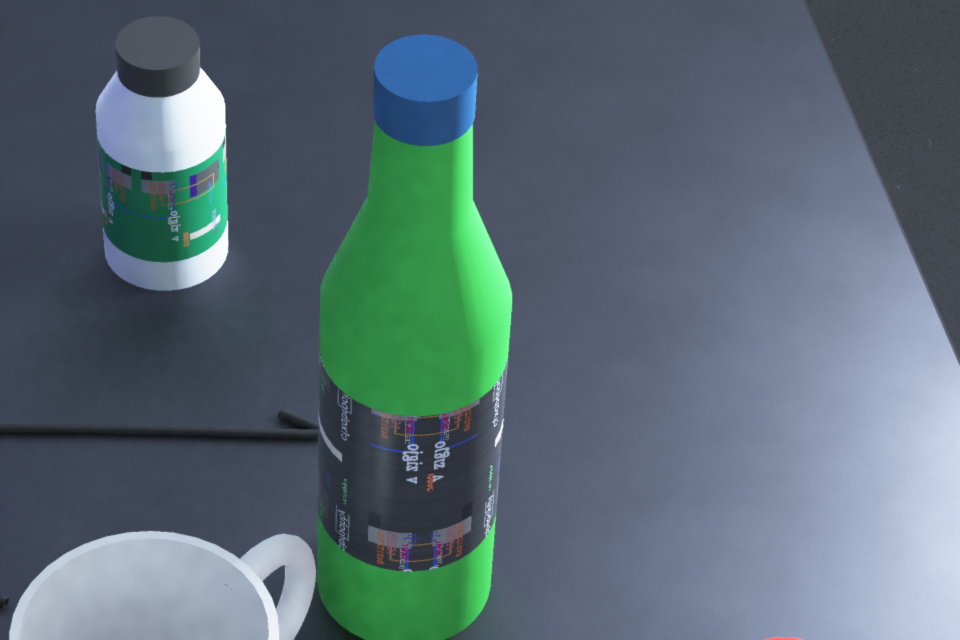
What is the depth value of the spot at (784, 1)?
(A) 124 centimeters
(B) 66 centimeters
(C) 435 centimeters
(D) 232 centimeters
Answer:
A
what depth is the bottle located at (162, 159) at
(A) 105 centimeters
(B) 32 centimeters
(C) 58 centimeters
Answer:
A
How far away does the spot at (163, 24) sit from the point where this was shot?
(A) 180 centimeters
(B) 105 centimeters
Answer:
B
